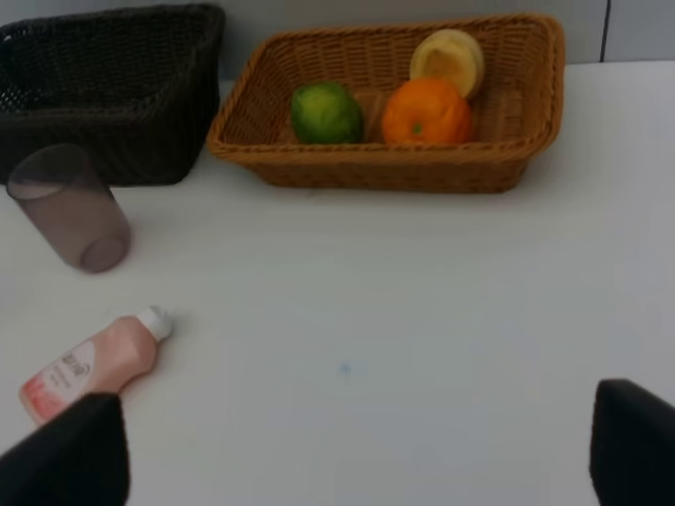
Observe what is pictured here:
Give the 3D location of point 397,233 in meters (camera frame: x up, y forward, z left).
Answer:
(0.020, 0.520, -0.050)

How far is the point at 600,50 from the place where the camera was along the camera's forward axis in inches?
23.69

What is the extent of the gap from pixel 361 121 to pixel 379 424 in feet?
0.875

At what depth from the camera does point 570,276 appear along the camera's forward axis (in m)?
0.456

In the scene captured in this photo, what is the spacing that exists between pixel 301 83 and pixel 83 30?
24.8 centimetres

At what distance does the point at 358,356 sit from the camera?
44.6 cm

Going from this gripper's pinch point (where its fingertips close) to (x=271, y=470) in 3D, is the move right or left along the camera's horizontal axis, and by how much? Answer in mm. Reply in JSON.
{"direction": "left", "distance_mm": 46}

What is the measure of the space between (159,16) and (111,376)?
39.6 centimetres

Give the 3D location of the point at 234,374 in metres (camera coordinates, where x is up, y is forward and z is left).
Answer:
(-0.084, 0.458, 0.073)

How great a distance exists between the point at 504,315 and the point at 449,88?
0.623 ft

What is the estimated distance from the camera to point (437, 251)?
49.7 centimetres

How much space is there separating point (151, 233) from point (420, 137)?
0.851ft

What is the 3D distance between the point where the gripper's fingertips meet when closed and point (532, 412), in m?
0.303

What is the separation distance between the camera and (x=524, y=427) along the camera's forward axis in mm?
387

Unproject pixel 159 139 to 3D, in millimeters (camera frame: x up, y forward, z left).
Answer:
(106, 571, 158)

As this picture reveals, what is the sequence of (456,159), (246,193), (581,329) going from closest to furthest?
(581,329)
(456,159)
(246,193)

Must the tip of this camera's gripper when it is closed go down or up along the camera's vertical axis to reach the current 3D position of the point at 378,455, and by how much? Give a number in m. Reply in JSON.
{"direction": "down", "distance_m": 0.092}

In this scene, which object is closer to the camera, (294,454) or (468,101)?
(294,454)

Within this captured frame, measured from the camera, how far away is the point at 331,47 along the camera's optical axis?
0.636m

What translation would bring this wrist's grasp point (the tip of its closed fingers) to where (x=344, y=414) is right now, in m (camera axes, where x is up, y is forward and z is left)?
(-0.072, 0.299, -0.001)

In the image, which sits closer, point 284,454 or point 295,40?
point 284,454

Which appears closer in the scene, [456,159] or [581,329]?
[581,329]

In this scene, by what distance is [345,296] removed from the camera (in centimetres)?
48.6

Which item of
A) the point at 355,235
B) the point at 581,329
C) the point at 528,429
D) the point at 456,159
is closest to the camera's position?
the point at 528,429

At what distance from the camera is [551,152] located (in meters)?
0.547

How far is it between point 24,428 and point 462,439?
311 millimetres

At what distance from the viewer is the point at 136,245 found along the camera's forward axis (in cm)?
57.6
